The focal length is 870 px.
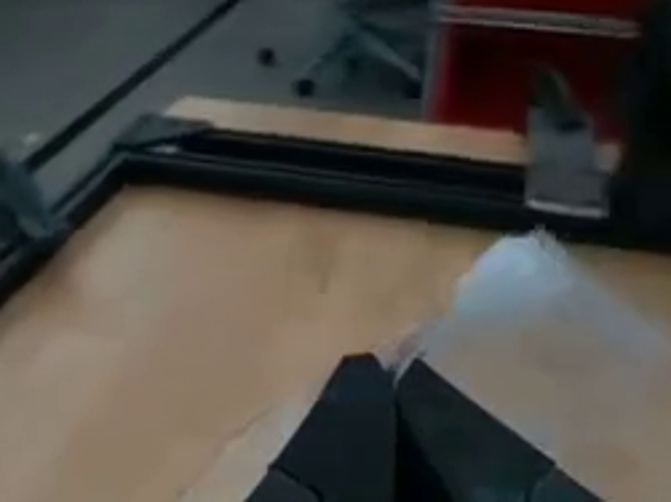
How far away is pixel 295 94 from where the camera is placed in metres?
3.065

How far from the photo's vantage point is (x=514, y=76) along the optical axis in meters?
1.895

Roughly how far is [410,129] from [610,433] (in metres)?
0.378

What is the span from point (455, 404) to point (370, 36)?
3.188 m

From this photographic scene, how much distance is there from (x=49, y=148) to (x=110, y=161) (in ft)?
6.942

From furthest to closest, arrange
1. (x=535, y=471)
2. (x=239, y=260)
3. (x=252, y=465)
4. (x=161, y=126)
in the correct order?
(x=161, y=126) > (x=239, y=260) > (x=252, y=465) > (x=535, y=471)

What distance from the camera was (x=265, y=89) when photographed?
10.110 ft

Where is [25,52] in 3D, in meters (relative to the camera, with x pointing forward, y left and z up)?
(3.338, 1.217, 0.781)

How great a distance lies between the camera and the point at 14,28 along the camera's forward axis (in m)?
3.606

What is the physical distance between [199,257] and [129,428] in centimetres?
15.7

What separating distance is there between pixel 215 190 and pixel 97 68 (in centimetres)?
278.8

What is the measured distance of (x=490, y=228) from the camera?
0.577 meters

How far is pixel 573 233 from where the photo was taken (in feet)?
1.854

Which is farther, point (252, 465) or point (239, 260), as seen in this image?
point (239, 260)

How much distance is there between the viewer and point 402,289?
511 millimetres

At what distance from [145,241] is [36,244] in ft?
0.230

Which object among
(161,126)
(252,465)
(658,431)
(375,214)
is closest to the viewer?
(252,465)

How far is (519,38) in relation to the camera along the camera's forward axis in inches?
72.93

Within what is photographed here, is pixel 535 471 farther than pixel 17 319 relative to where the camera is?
No

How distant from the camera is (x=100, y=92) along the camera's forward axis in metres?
3.005

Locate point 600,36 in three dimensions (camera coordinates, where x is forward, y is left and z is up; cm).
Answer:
(179.2, -54.2, 44.3)

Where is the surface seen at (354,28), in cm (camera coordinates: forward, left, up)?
(321.3, -6.6, 82.9)

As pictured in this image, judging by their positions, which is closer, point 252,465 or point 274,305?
point 252,465
